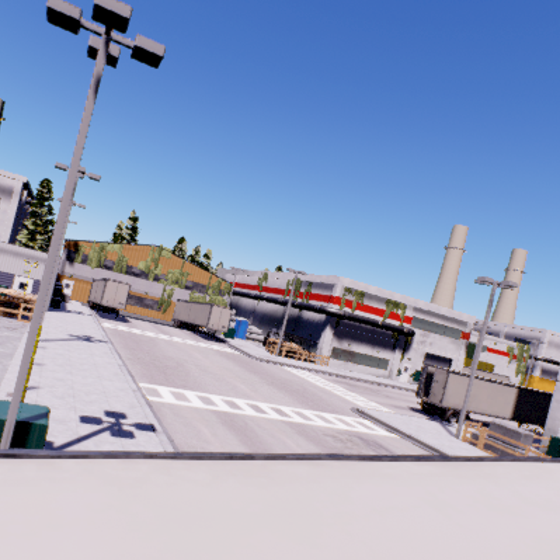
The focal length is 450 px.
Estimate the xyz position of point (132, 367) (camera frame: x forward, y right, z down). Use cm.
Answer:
(2494, -861, 515)

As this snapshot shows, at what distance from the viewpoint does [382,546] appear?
2.01 m

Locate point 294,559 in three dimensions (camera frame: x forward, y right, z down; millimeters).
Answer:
(1759, 49, 1125)

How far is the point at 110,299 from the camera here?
4532 centimetres

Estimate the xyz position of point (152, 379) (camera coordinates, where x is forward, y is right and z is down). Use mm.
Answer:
(23071, -6886, 5422)

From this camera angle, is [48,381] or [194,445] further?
[48,381]

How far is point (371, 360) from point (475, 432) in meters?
31.1

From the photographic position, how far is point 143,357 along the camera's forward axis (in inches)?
1145

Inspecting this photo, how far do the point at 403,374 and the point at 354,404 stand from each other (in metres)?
30.6

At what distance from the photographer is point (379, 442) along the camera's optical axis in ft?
75.0

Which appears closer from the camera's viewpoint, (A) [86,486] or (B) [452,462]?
(A) [86,486]

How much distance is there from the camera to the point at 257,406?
23573 millimetres

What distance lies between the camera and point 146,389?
20.7 meters

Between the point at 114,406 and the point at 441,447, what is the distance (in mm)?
17578

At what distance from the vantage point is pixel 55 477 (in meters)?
1.99

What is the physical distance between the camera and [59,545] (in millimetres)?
1517

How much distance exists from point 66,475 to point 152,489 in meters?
0.42

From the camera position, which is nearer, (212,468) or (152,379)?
(212,468)

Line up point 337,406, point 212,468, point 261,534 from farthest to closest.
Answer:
point 337,406, point 212,468, point 261,534

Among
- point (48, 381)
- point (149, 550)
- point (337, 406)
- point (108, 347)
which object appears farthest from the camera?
point (337, 406)

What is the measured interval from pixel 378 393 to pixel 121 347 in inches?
963

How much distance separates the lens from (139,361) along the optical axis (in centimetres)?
2722

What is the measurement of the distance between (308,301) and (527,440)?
37.1 m
